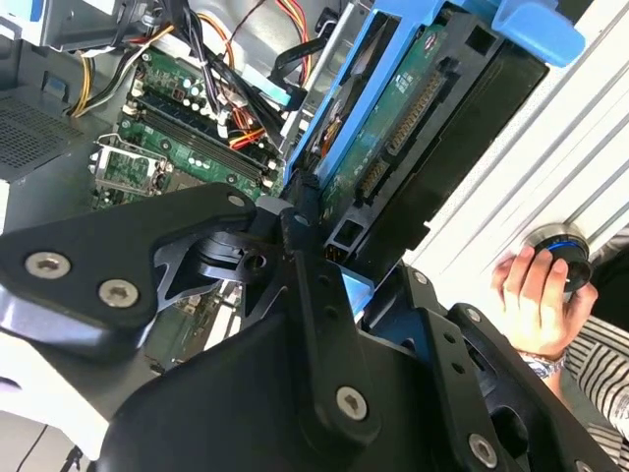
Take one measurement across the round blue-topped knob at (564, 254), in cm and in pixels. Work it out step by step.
Physical span ≈ 7.6 cm
Opposite edges: (542, 225), (586, 283)
Apparent span = √((586 - 542)² + (283 - 225)²) = 73 px
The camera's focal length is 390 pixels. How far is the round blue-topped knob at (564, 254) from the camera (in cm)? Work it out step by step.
Depth = focal length × physical span / apparent span = 390 × 7.6 / 73 = 40.6 cm
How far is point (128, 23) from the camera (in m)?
0.284
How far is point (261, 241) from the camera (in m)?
0.115
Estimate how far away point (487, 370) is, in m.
0.103
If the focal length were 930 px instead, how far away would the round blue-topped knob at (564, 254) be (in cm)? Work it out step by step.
Depth = focal length × physical span / apparent span = 930 × 7.6 / 73 = 96.8 cm
